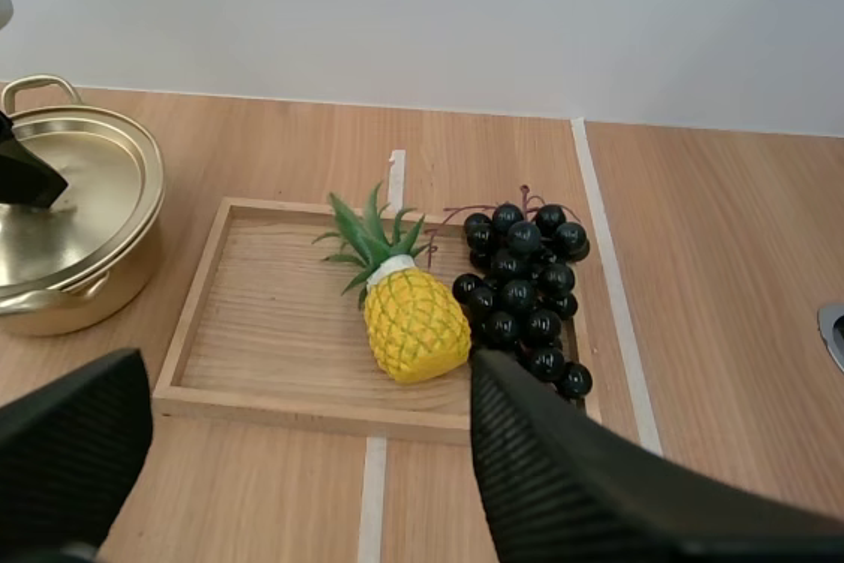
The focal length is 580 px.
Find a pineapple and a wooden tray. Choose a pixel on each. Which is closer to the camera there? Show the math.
Pineapple: pixel (419, 336), depth ~ 32.2 cm
Wooden tray: pixel (270, 348), depth ~ 37.6 cm
Depths: 32.2 < 37.6
Closer: pineapple
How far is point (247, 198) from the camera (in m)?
0.471
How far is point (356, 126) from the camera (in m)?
0.529
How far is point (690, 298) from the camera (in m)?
0.416
